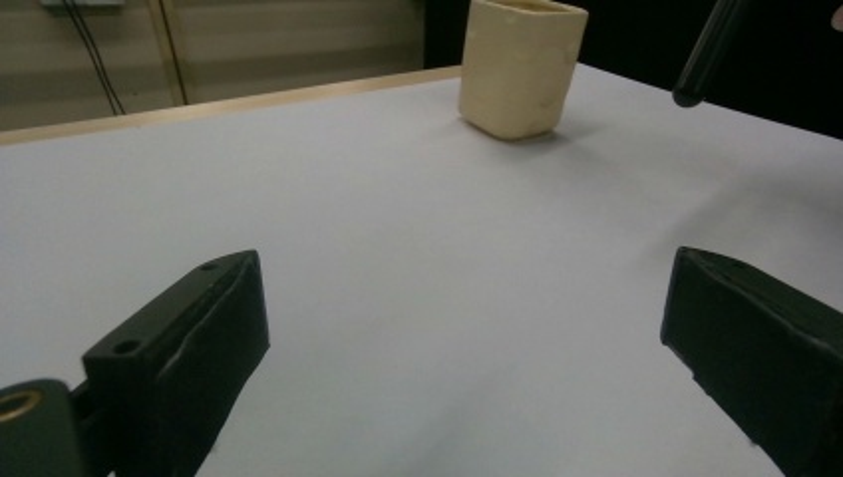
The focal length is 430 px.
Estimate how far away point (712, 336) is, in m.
0.079
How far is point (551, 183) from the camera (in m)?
0.339
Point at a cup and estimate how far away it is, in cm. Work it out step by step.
Position in the image: (521, 64)
Opposite edges: (462, 61), (572, 75)
Apparent span = √((572 − 462)² + (75 − 61)²) = 111 px
Actual span ≈ 9.9 cm
Depth = focal length × actual span / apparent span = 430 × 9.9 / 111 = 38.4 cm
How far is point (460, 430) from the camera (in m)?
0.169
